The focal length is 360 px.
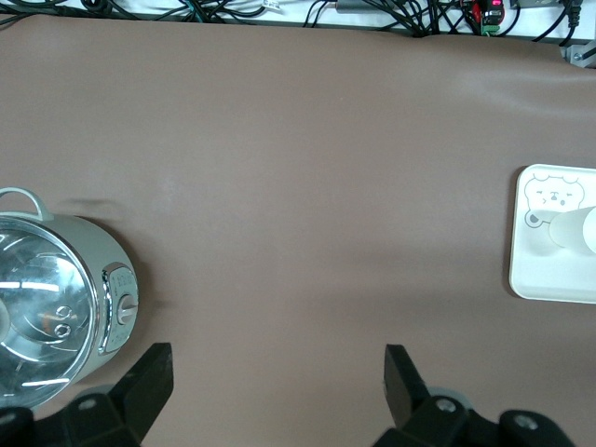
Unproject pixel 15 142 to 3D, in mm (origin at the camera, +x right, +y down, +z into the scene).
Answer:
(-453, -136, 568)

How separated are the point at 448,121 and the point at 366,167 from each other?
6.16 inches

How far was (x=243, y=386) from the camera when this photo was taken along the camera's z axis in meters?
0.578

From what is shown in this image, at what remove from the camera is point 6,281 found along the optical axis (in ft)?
1.676

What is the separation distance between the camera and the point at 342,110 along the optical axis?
585mm

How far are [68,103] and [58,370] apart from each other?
40.3 cm

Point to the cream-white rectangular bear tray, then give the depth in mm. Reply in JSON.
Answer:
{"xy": [540, 270], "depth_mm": 592}

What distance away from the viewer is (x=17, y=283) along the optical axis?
1.686 feet

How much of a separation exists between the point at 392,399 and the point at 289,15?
2.038 feet

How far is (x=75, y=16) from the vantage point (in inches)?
22.69

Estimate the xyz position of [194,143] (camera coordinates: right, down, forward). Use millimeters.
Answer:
(-171, -134, 577)

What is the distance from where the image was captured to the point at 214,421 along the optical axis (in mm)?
576

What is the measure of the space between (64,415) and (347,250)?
0.503 m

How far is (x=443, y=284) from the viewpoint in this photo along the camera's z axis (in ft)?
1.936

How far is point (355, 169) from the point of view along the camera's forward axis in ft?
1.922
